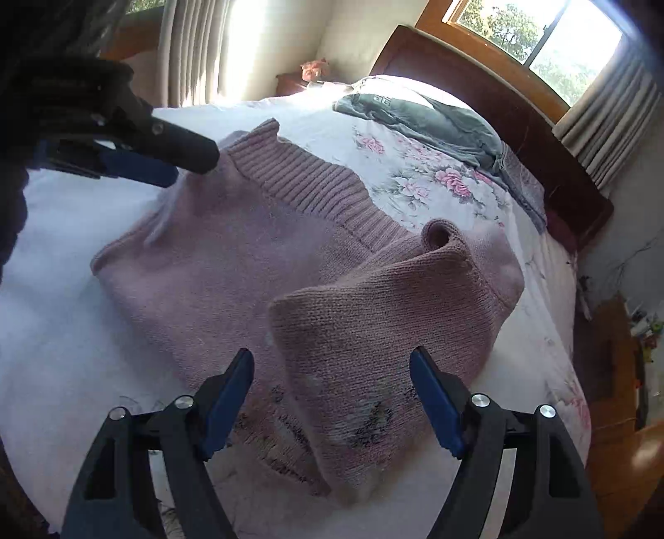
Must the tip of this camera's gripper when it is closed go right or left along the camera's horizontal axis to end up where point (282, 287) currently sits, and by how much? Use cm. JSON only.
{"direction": "left", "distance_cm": 3.9}

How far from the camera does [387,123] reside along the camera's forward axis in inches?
33.17

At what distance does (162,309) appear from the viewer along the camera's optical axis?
17.2 cm

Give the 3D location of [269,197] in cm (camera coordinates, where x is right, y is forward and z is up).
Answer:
(-5.9, 22.7, 8.0)

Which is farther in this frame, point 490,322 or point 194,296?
point 194,296

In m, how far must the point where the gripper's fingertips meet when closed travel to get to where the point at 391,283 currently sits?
0.049

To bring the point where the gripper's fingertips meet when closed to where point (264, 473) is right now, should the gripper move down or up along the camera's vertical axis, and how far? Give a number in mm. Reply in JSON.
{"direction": "down", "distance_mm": 91}

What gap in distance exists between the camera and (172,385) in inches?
5.94

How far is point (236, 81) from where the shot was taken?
38.11 inches

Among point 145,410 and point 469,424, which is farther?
point 145,410

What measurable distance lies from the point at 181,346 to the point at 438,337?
0.597 ft

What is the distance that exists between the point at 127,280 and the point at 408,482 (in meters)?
0.274

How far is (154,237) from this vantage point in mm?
191

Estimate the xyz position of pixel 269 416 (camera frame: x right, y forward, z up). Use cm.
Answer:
(-4.0, 14.4, -8.6)

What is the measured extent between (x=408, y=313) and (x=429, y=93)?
123.3 cm

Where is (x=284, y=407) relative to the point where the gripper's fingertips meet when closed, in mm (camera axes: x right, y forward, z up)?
(-32, 20, -45)

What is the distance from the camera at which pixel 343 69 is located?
4.349ft

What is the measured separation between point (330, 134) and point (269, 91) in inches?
44.91

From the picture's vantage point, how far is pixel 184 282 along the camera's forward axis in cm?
18.9

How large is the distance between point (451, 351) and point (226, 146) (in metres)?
0.260

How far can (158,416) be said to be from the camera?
0.058 m

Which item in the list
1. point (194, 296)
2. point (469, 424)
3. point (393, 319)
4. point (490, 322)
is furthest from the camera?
point (194, 296)

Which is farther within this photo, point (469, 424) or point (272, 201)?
point (272, 201)

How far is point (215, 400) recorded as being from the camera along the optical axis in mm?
72

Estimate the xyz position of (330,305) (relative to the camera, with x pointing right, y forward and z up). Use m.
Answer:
(0.000, 0.120, -0.011)

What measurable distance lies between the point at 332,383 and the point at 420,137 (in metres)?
1.043

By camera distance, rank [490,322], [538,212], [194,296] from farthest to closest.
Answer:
1. [538,212]
2. [194,296]
3. [490,322]
